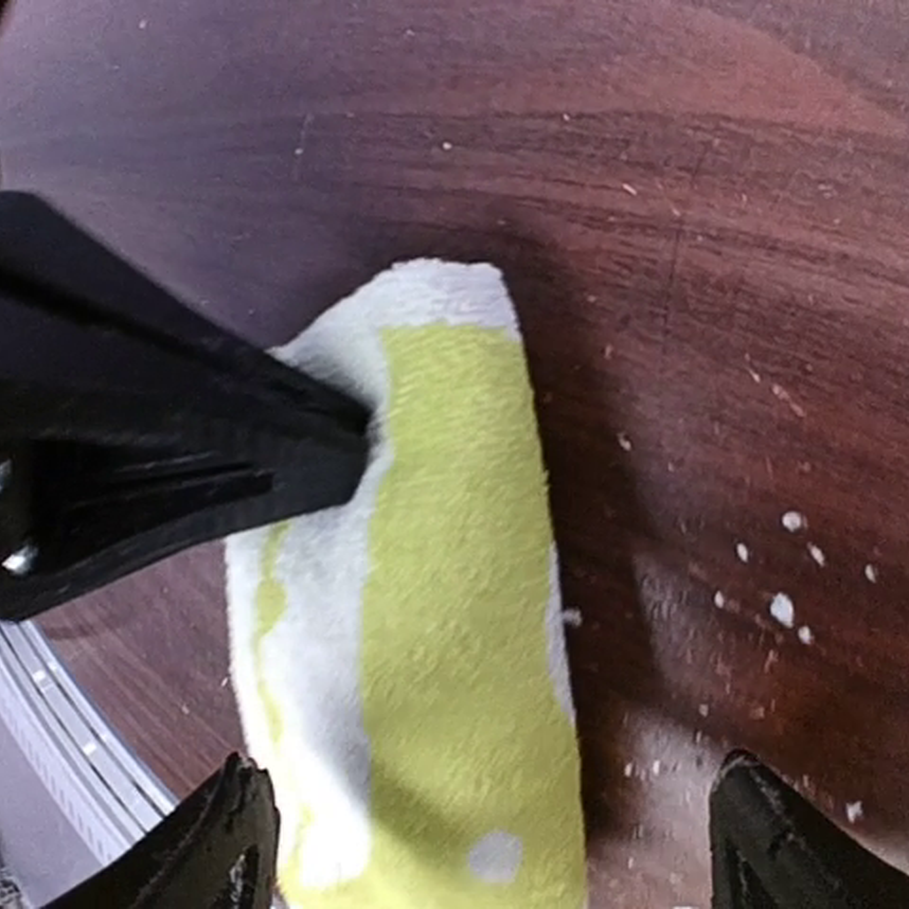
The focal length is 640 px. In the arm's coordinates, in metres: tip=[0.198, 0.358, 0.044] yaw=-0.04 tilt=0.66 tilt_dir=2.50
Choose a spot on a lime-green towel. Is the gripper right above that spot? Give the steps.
Lime-green towel: at (400, 648)
Going straight down, the gripper lands at: (502, 783)
Error right in the picture ≈ -0.016 m
Error up in the picture ≈ 0.022 m
Picture right, in the arm's axes = (cos(yaw), sin(yaw)) = (cos(-0.04), sin(-0.04)) = (0.999, -0.040)
Picture up, in the arm's axes = (-sin(yaw), cos(yaw)) = (0.040, 0.999)
Move = error right · picture right + error up · picture up = -0.016 · (0.999, -0.040) + 0.022 · (0.040, 0.999) = (-0.015, 0.023) m
New position = tip + move = (0.198, 0.358) + (-0.015, 0.023) = (0.183, 0.381) m
Length of the move = √((-0.015)² + 0.023²) = 0.027 m
Lined up (within 0.02 m)? 0.027 ≥ 0.02, so no
